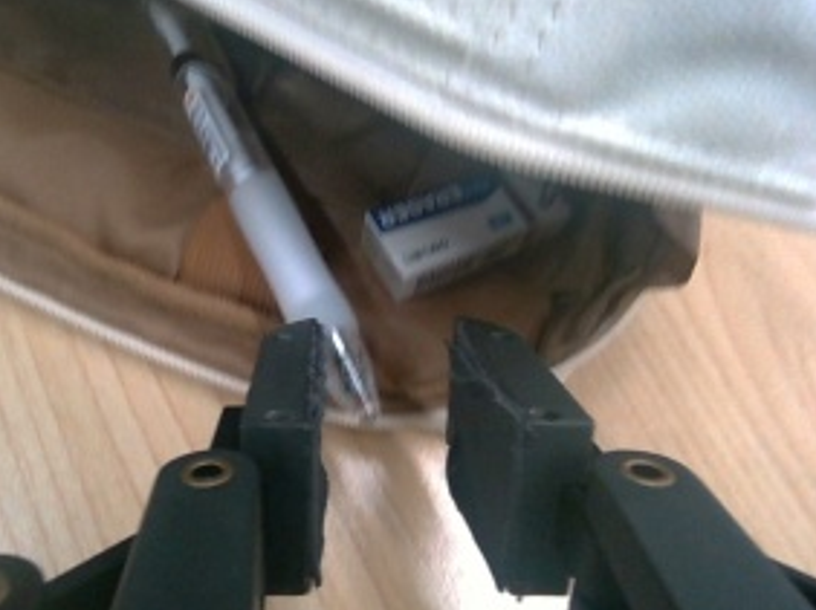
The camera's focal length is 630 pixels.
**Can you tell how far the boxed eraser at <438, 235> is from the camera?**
12.9 cm

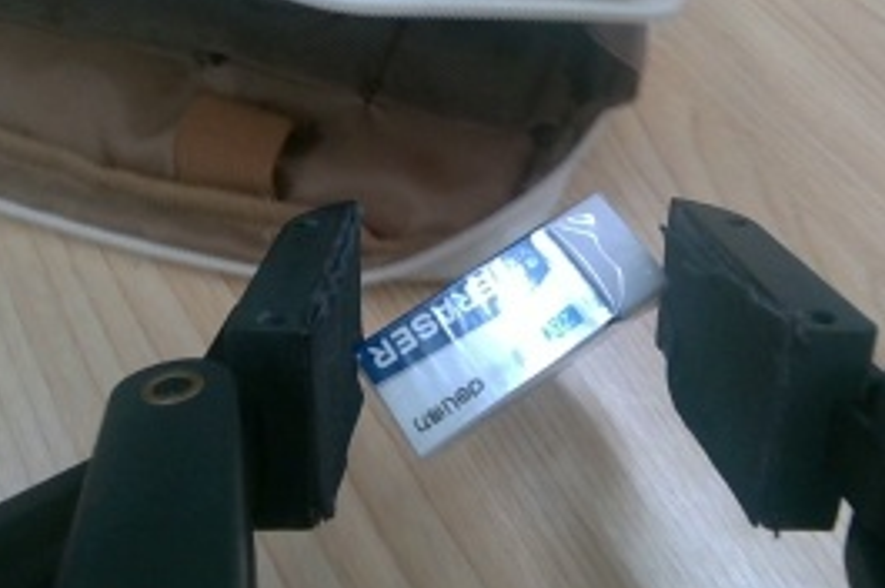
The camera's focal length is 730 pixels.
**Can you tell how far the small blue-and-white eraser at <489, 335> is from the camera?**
8.6 cm

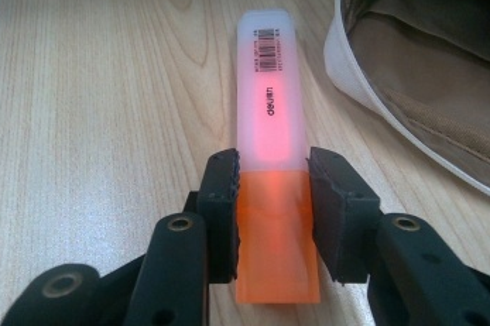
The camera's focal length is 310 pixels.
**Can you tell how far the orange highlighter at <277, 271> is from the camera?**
7.5 cm

